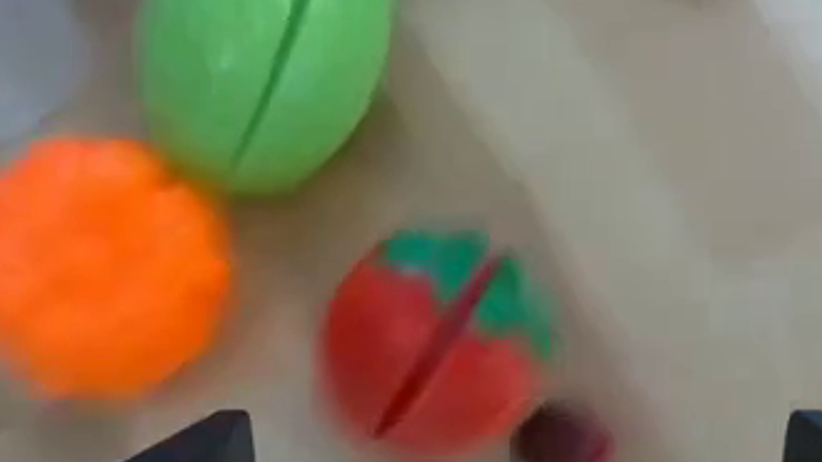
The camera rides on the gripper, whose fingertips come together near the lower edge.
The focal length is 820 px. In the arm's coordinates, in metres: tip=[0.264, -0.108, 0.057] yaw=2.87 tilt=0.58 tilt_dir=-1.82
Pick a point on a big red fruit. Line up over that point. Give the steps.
Big red fruit: at (438, 330)
Where the gripper would land: (525, 460)
Offset right in the picture ~ -0.015 m
Offset up in the picture ~ 0.022 m
Picture right, in the arm's axes = (cos(yaw), sin(yaw)) = (cos(2.87), sin(2.87)) = (-0.963, 0.268)
Picture up, in the arm's axes = (-sin(yaw), cos(yaw)) = (-0.268, -0.963)
Move = offset right * picture right + offset up * picture up = -0.015 * (-0.963, 0.268) + 0.022 * (-0.268, -0.963) = (0.009, -0.025) m
New position = tip + move = (0.264, -0.108) + (0.009, -0.025) = (0.273, -0.133) m
Distance to move = sqrt(0.009**2 + (-0.025)**2) = 0.027 m
Lined up to begin with (within 0.02 m)? 0.027 >= 0.02, so no
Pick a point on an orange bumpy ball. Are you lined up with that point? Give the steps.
Orange bumpy ball: at (96, 243)
Where the gripper would land: (525, 460)
Offset right in the picture ~ -0.079 m
Offset up in the picture ~ 0.039 m
Picture right, in the arm's axes = (cos(yaw), sin(yaw)) = (cos(2.87), sin(2.87)) = (-0.963, 0.268)
Picture up, in the arm's axes = (-sin(yaw), cos(yaw)) = (-0.268, -0.963)
Move = offset right * picture right + offset up * picture up = -0.079 * (-0.963, 0.268) + 0.039 * (-0.268, -0.963) = (0.066, -0.059) m
New position = tip + move = (0.264, -0.108) + (0.066, -0.059) = (0.330, -0.167) m
Distance to move = sqrt(0.066**2 + (-0.059)**2) = 0.089 m
Lined up (within 0.02 m)? 0.089 >= 0.02, so no
